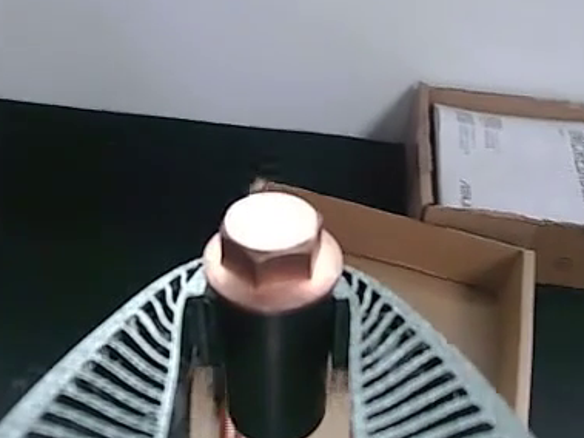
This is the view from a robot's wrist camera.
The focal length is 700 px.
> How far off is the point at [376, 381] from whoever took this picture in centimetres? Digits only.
10.0
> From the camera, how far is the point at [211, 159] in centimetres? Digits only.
49.7
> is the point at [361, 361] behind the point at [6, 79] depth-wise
no
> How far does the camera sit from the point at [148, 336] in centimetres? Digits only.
10.8
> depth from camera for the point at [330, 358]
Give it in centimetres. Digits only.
12.9
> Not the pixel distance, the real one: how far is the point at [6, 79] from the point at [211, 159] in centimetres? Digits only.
17.0
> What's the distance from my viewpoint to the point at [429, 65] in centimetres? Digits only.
46.7
